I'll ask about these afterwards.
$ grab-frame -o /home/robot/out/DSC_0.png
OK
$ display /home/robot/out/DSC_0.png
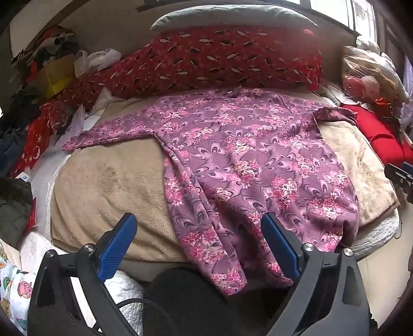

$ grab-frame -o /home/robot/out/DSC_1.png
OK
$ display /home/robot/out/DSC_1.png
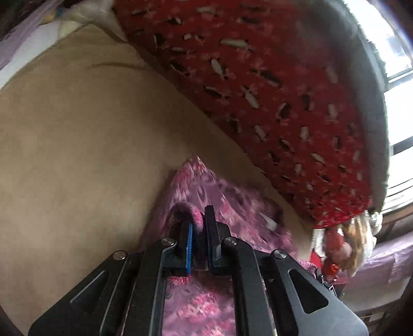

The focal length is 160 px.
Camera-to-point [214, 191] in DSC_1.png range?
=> Around 0.185 m
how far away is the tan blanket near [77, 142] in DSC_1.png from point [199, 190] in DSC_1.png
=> Around 0.145 m
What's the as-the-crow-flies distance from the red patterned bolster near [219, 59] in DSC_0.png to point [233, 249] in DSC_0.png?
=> Around 0.578 m
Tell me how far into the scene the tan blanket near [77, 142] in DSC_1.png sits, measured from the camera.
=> Around 0.127 m
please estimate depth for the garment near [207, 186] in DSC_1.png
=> Around 0.179 m
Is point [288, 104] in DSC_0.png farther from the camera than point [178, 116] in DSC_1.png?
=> Yes
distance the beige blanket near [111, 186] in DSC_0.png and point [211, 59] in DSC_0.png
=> Around 0.523 m
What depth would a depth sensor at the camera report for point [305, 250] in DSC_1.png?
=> Around 0.374 m
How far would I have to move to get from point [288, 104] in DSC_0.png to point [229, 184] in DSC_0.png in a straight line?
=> Around 0.328 m
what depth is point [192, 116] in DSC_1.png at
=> Around 0.244 m
